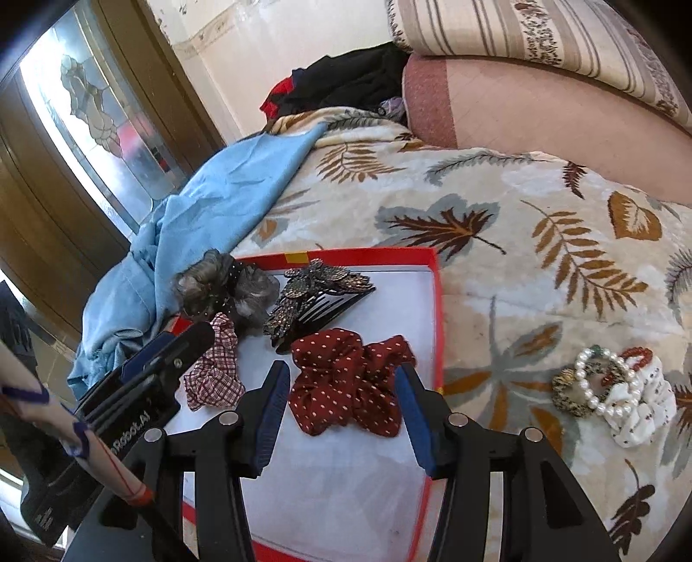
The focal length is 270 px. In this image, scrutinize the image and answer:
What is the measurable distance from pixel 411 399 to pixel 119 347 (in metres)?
0.363

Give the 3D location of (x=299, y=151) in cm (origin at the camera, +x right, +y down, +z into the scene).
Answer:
(-7.8, -27.7, 44.1)

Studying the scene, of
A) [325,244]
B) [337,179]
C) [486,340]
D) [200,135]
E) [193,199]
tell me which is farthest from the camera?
[200,135]

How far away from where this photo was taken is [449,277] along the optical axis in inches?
9.17

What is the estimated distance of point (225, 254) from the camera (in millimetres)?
260

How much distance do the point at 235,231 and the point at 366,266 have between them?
22.3 centimetres

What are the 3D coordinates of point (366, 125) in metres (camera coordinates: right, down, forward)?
(0.052, -0.357, 0.462)

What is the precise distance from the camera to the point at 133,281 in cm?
31.6

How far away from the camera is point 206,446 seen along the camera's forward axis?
0.201ft

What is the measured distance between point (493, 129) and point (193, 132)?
107.3 centimetres

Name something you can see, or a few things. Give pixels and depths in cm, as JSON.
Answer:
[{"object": "dark red dotted scrunchie", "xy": [346, 381], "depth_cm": 16.2}, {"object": "grey scrunchie", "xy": [225, 285], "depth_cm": 24.1}, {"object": "red-and-white checked scrunchie", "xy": [216, 372], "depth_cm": 18.5}, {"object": "red-rimmed white tray", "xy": [437, 303], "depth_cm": 19.5}, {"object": "beaded butterfly hair comb", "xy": [316, 294], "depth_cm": 20.2}]

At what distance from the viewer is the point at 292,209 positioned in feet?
1.224

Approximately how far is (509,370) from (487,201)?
21.3cm

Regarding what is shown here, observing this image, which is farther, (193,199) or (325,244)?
(193,199)

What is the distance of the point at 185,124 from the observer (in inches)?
30.15

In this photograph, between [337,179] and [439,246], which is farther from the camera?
[337,179]

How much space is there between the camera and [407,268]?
0.798 ft

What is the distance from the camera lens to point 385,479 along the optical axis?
0.147m
